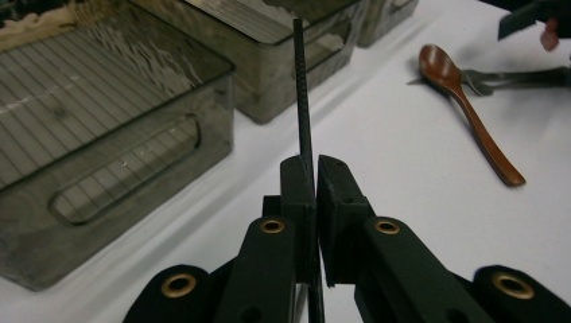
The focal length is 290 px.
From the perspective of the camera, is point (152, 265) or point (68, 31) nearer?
point (152, 265)

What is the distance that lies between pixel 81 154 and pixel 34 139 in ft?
0.456

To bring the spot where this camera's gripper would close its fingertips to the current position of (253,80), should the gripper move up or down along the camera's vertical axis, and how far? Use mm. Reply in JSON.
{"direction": "up", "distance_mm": 70}

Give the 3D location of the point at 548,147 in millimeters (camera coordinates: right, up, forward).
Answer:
(256, 14, 283)

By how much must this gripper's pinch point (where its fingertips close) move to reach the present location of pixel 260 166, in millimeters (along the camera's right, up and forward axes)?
(-29, 4, 117)

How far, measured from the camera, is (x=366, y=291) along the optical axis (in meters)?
0.071

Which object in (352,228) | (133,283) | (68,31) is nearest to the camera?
(352,228)

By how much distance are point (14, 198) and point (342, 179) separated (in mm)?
129

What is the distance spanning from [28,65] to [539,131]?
502 mm

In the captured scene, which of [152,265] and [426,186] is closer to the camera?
[152,265]

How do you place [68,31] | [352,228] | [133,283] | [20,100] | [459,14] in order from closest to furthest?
[352,228], [133,283], [20,100], [68,31], [459,14]

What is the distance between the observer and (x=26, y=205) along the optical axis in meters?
0.122

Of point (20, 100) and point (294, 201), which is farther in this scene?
point (20, 100)

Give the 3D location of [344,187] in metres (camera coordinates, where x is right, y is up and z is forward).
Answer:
(0.016, -0.007, 0.082)

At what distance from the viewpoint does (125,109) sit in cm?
24.9

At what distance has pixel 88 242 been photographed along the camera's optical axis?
164mm

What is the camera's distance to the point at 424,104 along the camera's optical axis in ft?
0.989

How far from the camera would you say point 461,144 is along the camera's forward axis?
271 millimetres

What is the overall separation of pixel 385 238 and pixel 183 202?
16.8 cm

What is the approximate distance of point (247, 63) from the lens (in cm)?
21.8

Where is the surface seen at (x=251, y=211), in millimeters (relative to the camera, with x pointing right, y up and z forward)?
(-24, -35, 206)

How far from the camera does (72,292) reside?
16.3 cm

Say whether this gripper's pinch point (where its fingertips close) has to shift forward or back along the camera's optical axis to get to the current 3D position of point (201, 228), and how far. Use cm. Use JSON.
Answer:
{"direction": "forward", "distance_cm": 8.1}

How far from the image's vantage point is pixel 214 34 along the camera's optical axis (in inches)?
8.69

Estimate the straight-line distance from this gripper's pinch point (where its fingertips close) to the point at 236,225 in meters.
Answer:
0.102

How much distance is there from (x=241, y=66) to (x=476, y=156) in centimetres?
22.1

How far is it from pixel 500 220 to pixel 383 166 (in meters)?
0.097
